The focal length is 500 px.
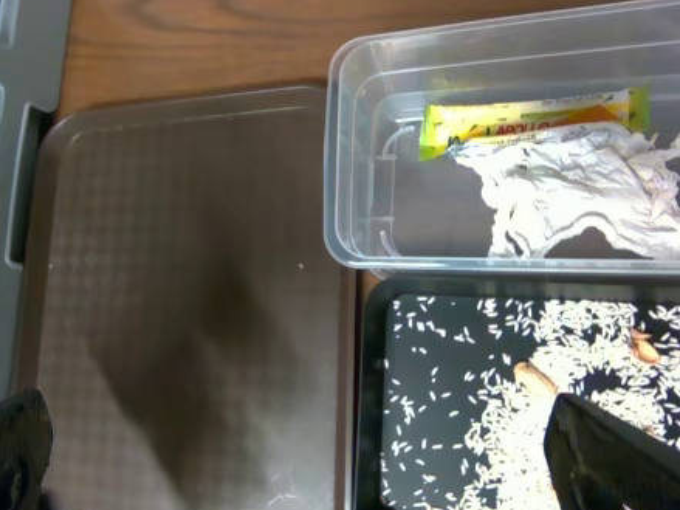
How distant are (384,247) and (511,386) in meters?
0.123

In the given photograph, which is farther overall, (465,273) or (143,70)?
(143,70)

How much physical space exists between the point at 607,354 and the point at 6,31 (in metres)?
0.527

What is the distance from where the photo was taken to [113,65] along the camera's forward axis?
1.468 ft

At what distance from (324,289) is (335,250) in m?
0.104

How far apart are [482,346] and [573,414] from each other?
262mm

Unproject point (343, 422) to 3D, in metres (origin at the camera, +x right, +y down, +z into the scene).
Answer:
(0.001, 0.116, 0.351)

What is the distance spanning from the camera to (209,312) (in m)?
0.390

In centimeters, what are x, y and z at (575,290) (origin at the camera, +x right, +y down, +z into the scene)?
(14.9, 2.3, 33.6)

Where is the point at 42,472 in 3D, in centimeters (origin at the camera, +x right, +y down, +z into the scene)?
(-5.7, 4.1, 9.0)

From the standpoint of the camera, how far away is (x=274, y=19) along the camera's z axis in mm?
416

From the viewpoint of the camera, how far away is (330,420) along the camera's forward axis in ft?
1.166

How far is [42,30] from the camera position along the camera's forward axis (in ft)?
1.432

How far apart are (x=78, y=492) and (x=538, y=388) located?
1.180ft

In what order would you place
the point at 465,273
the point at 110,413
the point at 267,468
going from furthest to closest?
the point at 110,413, the point at 267,468, the point at 465,273

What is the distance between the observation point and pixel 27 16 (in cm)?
42.0

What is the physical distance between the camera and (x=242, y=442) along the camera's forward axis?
0.369 m

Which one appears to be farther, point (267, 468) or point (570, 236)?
point (267, 468)

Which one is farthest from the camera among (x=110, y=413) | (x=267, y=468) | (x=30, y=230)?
(x=30, y=230)

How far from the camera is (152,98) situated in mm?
432

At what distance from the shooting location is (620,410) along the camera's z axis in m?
0.323

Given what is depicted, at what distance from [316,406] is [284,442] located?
3.6cm

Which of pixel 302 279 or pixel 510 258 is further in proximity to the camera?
pixel 302 279
